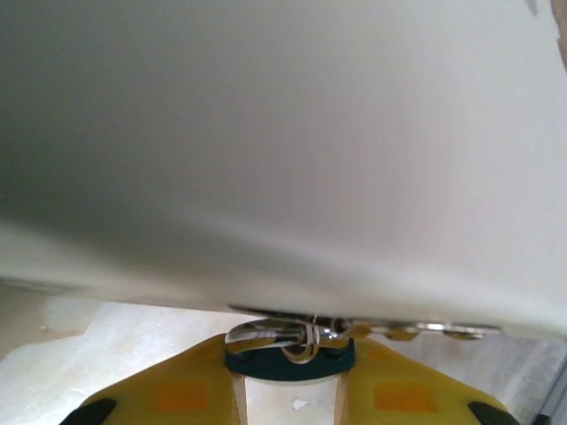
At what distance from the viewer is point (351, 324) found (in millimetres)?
76

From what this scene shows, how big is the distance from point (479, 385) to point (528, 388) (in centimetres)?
13.5

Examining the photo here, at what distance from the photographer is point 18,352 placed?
0.348 ft

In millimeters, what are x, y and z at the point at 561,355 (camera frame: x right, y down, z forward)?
(353, 181, 483)

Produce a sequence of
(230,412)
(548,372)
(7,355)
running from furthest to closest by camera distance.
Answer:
(548,372) → (7,355) → (230,412)

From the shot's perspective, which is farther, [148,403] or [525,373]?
[525,373]

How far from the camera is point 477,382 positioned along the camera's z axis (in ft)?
1.017

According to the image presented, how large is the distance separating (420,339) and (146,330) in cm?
18.6

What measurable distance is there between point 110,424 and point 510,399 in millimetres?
415

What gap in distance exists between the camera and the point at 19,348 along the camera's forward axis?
106 mm

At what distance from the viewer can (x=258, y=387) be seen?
16.2cm

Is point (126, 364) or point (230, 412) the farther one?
point (126, 364)

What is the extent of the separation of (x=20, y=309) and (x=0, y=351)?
11 millimetres

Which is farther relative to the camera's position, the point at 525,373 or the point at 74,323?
the point at 525,373

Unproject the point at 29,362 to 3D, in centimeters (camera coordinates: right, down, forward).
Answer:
(-7.1, 4.2, 10.8)

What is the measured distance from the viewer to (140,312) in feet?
0.422

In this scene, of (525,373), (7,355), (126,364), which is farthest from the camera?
(525,373)

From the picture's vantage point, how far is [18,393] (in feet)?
0.347

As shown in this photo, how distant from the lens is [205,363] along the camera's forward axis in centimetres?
7.6

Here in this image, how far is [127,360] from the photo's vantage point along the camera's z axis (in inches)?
4.95

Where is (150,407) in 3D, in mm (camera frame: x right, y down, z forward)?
(-21, 31, 62)

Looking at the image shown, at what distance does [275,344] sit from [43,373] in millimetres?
80
